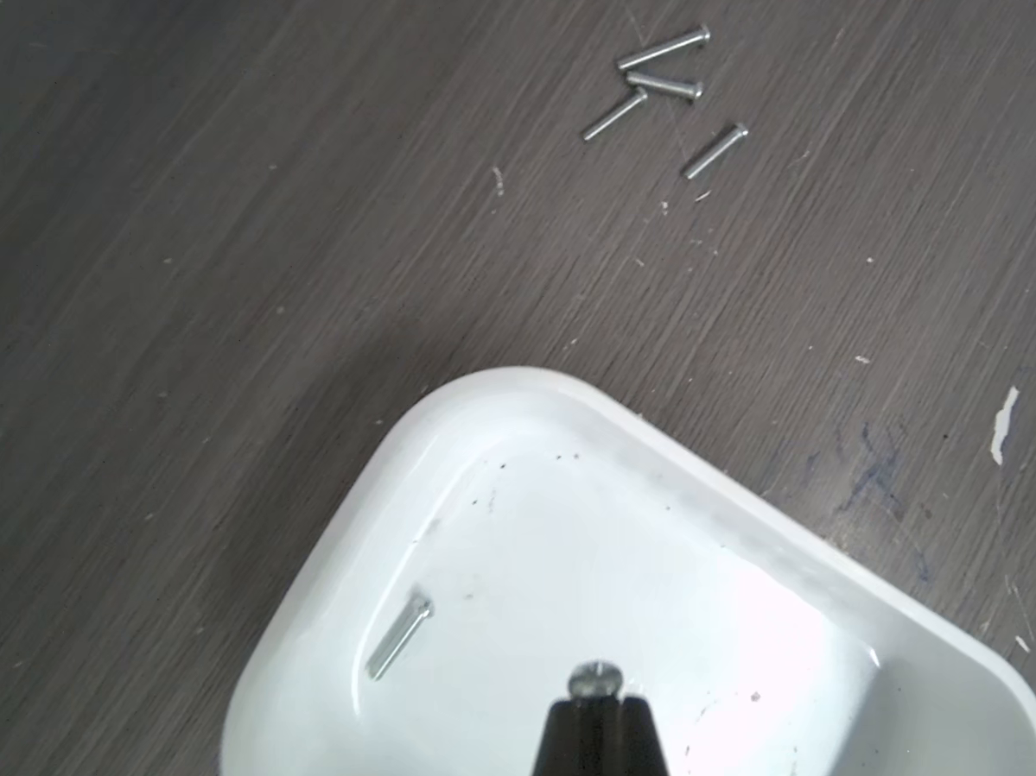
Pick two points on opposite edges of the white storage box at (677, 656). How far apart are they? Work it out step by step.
Physical size ≈ 22.6 cm
Edges: (251, 656), (997, 656)
Apparent size = 997 - 251 = 746 px
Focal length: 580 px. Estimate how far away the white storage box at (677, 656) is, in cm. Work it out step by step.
Distance = focal length · physical size / apparent size = 580 · 22.6 / 746 = 17.6 cm
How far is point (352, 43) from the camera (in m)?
0.238
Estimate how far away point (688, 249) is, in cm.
24.8
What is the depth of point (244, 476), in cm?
22.3
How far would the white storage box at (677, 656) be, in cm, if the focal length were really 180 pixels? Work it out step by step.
Distance = focal length · physical size / apparent size = 180 · 22.6 / 746 = 5.5 cm
